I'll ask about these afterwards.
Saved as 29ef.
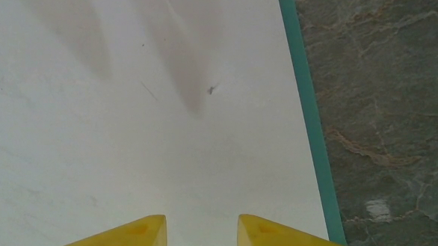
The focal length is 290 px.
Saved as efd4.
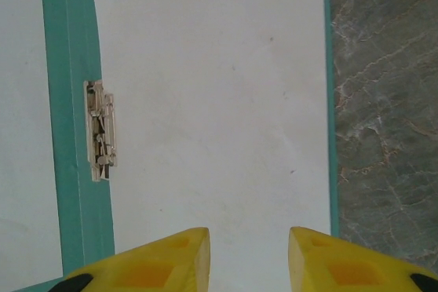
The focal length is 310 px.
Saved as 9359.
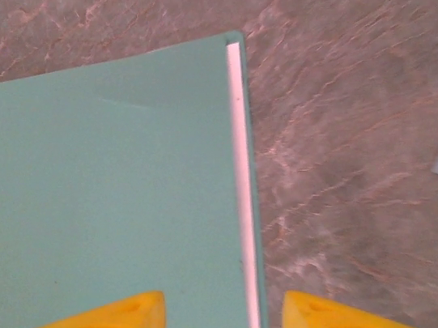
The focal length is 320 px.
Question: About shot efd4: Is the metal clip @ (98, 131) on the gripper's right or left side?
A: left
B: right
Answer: A

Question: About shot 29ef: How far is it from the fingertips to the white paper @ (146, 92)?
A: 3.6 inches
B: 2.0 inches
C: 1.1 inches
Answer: B

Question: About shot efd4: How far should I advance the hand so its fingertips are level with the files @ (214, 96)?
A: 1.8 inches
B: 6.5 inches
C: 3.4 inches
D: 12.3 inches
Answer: B

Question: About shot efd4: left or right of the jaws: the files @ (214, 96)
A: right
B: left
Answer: B

